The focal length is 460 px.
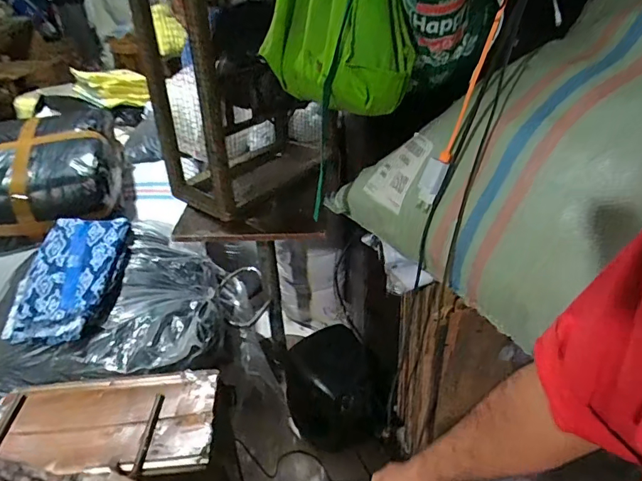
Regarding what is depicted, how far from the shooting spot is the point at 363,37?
0.72m

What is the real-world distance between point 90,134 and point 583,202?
1472 millimetres

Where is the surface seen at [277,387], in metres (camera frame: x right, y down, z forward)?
(-0.133, 0.444, 1.402)

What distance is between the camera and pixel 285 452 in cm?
150.0

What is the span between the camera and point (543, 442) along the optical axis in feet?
1.44

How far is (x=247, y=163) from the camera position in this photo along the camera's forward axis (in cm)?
155.3

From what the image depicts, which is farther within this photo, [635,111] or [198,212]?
[198,212]

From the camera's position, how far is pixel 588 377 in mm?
299

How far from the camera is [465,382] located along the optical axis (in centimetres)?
98.1

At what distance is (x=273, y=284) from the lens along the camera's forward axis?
1.54m

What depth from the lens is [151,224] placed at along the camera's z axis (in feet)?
4.90

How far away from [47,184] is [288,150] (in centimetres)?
75.5

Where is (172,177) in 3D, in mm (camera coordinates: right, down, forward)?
(-406, -172, 1263)

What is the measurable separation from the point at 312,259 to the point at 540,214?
1.18m

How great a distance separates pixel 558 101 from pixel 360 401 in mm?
1044

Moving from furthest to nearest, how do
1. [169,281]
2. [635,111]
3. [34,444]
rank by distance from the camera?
[169,281]
[34,444]
[635,111]

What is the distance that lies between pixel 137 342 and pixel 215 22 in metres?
0.82

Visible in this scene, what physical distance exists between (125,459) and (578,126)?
949 mm

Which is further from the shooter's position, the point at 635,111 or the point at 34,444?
the point at 34,444

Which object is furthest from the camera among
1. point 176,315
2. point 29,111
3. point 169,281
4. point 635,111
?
point 29,111

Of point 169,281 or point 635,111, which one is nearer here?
point 635,111

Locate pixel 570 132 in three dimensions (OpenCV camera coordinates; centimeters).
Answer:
(33.1, -14.3, 61.6)

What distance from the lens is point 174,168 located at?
4.082 ft
